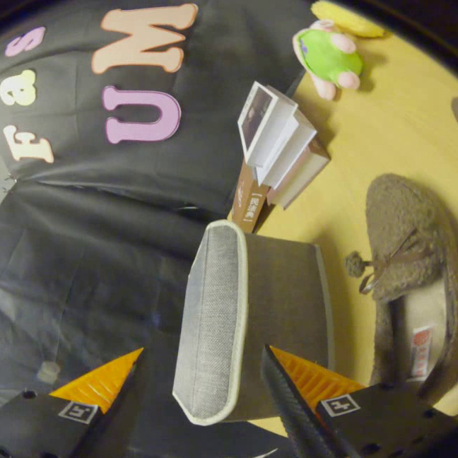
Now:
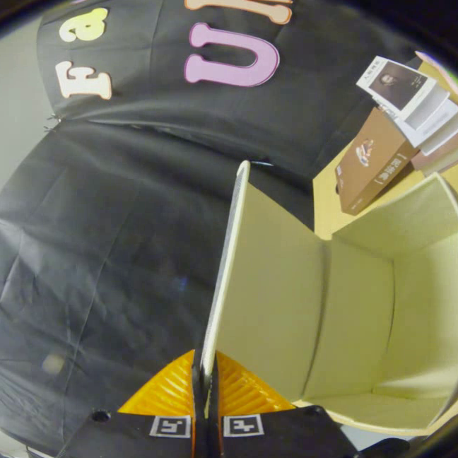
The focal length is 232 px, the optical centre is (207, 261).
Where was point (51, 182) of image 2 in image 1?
[16, 242]
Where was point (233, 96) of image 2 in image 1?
[150, 151]
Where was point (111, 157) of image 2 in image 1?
[60, 218]
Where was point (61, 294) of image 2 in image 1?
[34, 335]
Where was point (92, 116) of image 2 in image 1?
[41, 178]
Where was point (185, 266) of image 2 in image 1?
[127, 307]
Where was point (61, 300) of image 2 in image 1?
[35, 340]
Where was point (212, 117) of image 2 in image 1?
[136, 174]
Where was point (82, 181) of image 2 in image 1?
[39, 241]
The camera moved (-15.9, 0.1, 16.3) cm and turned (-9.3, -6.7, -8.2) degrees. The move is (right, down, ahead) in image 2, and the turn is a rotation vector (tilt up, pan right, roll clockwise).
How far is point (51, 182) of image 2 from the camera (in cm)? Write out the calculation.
In image 1: (16, 242)
Lens distortion: too large to triangulate
Depth ~ 81.0 cm
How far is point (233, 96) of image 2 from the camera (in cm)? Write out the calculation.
In image 1: (150, 151)
Lens distortion: too large to triangulate
Depth ~ 63.9 cm
